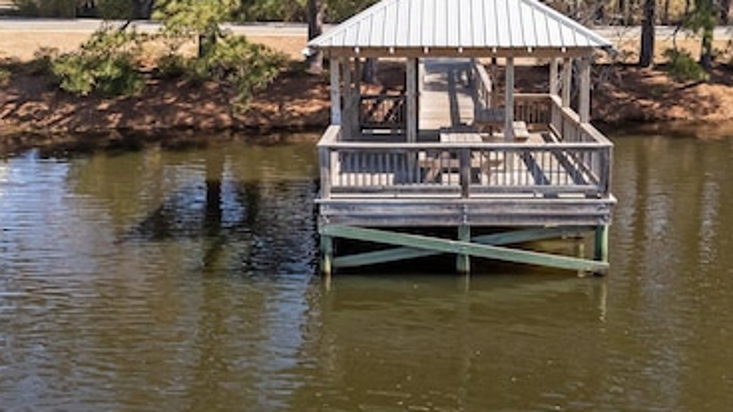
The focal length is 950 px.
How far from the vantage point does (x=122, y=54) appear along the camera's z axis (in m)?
29.0

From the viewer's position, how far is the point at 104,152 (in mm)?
25941

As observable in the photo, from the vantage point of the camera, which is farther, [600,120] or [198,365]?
[600,120]

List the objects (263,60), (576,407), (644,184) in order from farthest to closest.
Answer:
1. (263,60)
2. (644,184)
3. (576,407)

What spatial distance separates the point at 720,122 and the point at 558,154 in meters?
17.2

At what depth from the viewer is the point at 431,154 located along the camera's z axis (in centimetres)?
1531

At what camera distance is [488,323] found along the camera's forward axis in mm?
12865

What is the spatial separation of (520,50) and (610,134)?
14170 millimetres

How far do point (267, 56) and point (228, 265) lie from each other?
44.3 ft

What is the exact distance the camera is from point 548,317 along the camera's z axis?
13037mm

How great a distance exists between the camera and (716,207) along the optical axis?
18.7m

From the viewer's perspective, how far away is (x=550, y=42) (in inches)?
572

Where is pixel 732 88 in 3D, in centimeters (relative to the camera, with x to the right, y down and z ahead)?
(1278, -410, 3208)

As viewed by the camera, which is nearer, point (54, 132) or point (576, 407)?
point (576, 407)

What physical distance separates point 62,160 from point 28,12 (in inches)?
826

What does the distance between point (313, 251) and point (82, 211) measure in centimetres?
558

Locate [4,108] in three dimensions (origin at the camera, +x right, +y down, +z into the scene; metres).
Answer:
(-10.97, -3.00, 29.88)

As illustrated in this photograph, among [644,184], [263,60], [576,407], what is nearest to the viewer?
[576,407]

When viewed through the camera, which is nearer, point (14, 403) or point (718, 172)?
point (14, 403)

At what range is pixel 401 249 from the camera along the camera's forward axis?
48.7 ft

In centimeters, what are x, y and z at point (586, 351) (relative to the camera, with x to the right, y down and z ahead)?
(277, 183, 1184)

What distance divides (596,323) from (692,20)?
19707 millimetres

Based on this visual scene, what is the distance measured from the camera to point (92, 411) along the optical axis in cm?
1071
